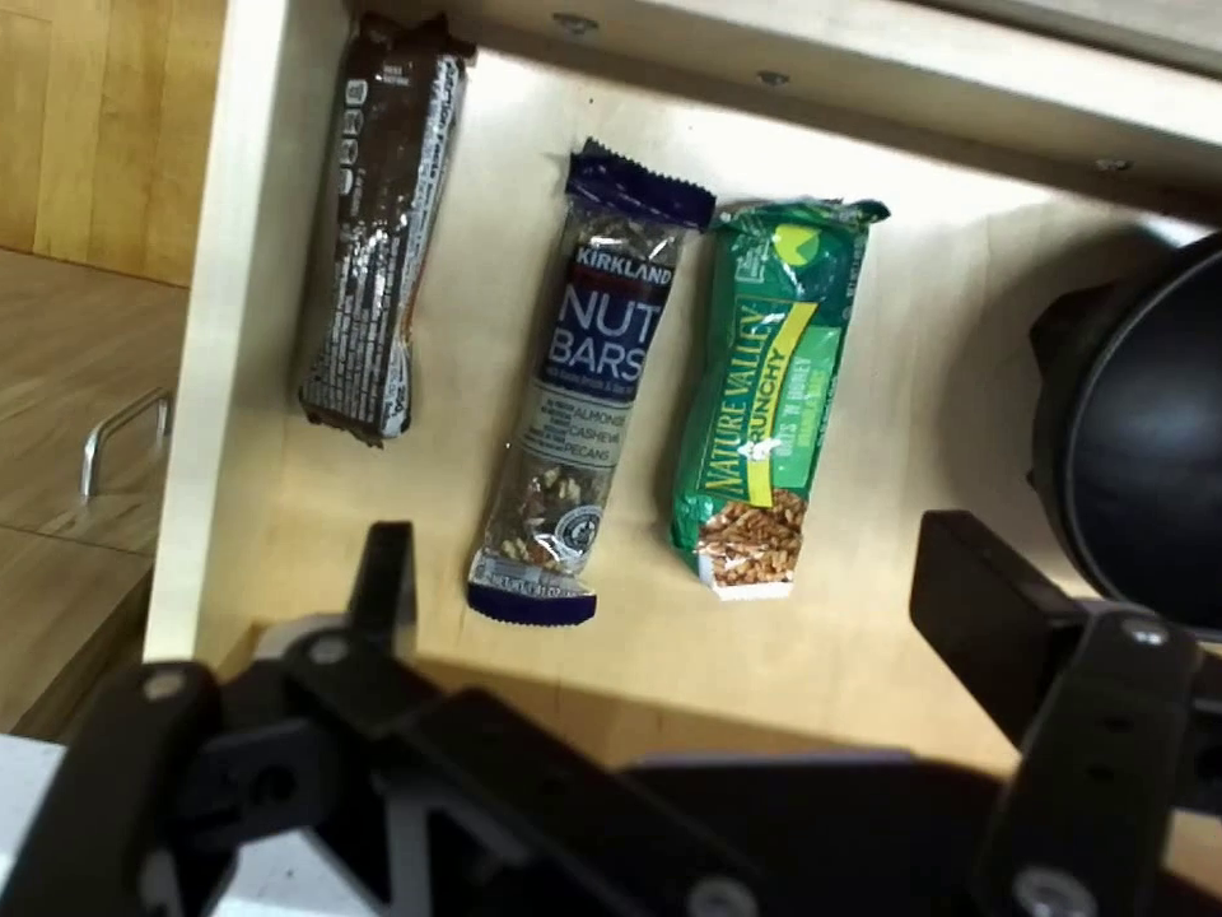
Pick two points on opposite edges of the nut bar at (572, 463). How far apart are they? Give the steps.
Real size ≈ 15.6 cm
Endpoints: (534, 623), (645, 168)
Size in pixels = √((645 - 534)² + (623 - 168)²) = 468 px
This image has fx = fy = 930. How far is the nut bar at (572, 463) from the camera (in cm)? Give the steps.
Distance from the camera = focal length × real size / size in pixels = 930 × 15.6 / 468 = 31.0 cm
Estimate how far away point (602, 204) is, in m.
0.290
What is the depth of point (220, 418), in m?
0.234
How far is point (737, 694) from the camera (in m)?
0.346
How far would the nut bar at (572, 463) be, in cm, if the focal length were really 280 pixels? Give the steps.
Distance from the camera = focal length × real size / size in pixels = 280 × 15.6 / 468 = 9.3 cm
